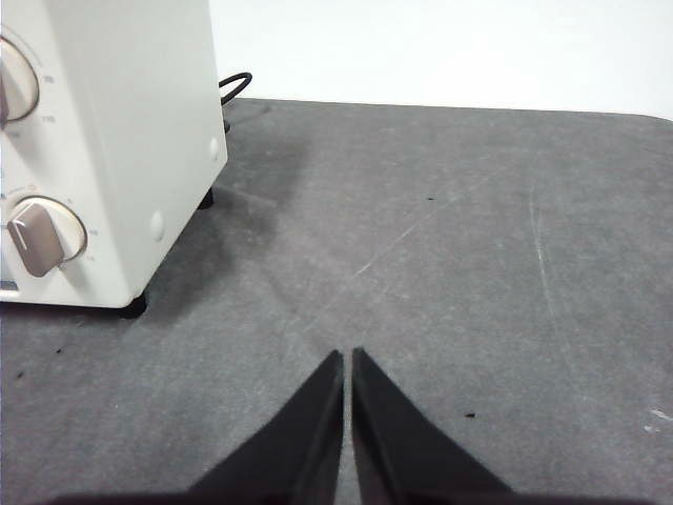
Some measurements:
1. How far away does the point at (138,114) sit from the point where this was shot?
Around 25.4cm
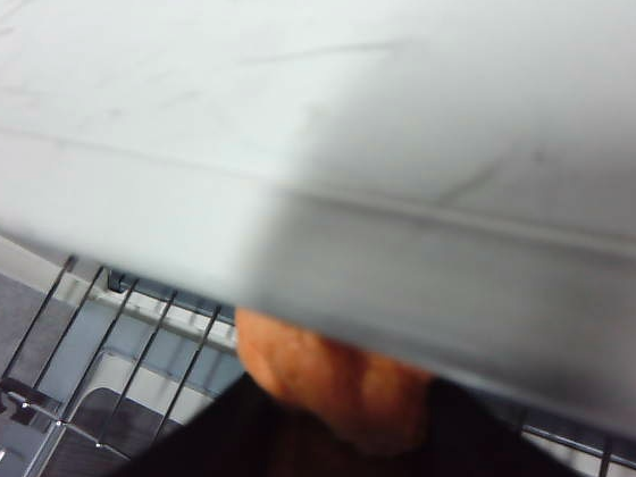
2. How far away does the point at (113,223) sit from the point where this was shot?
Around 6.9cm
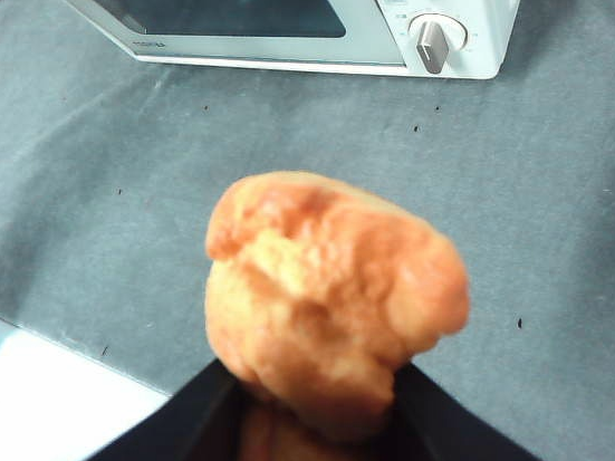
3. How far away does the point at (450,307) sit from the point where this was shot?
Around 8.6cm
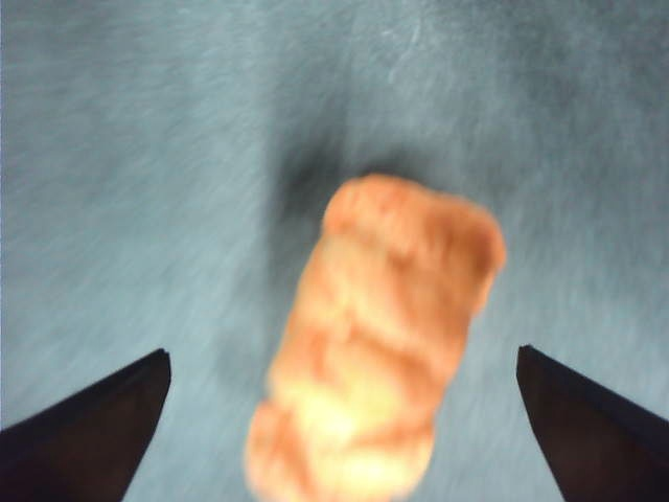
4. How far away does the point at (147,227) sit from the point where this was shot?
Around 18.2cm
